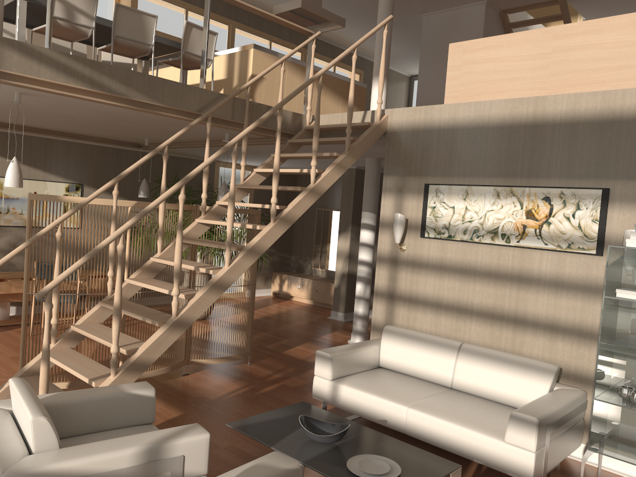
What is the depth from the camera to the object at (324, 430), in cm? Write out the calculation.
Edge pixels: (298, 418), (349, 427)
Real span parallel to the image plane: about 30.7 cm
Span in the image = sqrt((349 - 298)^2 + (427 - 418)^2) = 52 px
Focal length: about 550 px
Distance from the camera = focal length * real span / span in the image = 550 * 30.7 / 52 = 324.7 cm
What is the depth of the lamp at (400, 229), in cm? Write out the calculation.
Edge pixels: (401, 213), (400, 250)
Real span parallel to the image plane: about 34.0 cm
Span in the image = sqrt((401 - 400)^2 + (250 - 213)^2) = 37 px
Distance from the camera = focal length * real span / span in the image = 550 * 34.0 / 37 = 505.4 cm
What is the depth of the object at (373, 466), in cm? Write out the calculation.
Edge pixels: (358, 461), (389, 471)
Real span parallel to the image plane: about 17.4 cm
Span in the image = sqrt((389 - 358)^2 + (471 - 461)^2) = 33 px
Distance from the camera = focal length * real span / span in the image = 550 * 17.4 / 33 = 290.0 cm
